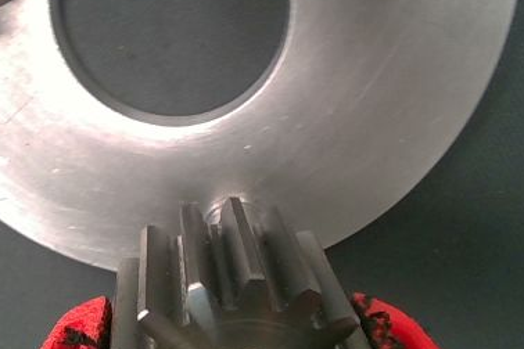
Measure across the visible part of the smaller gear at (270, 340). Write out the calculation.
Actual span ~ 3.9 cm
Edges: (113, 331), (367, 346)
Apparent span = sqrt((367 - 113)**2 + (346 - 331)**2) = 254 px
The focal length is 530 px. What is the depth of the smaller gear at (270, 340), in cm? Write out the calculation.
Distance = focal length * actual span / apparent span = 530 * 3.9 / 254 = 8.1 cm
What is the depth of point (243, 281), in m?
0.077
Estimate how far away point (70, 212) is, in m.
0.140
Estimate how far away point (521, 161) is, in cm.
13.3
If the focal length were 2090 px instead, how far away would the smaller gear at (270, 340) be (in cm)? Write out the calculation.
Distance = focal length * actual span / apparent span = 2090 * 3.9 / 254 = 32.1 cm
